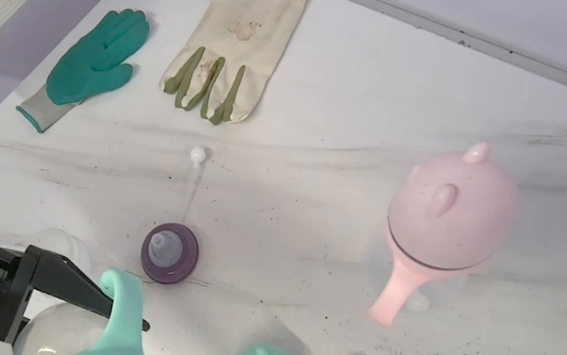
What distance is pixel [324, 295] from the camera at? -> 46 cm.
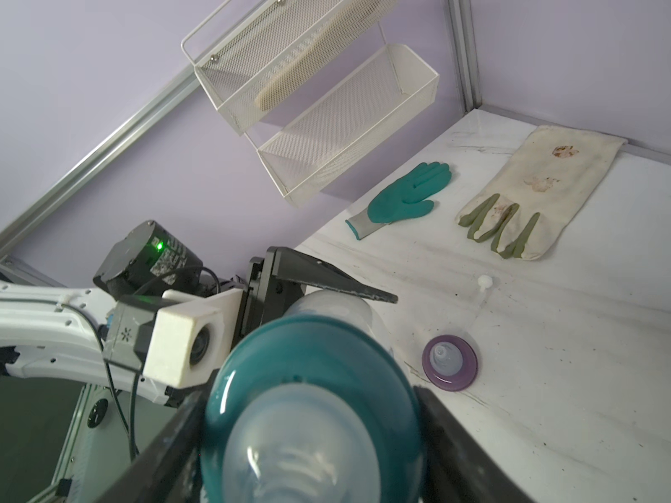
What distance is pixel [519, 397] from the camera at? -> 36 cm.
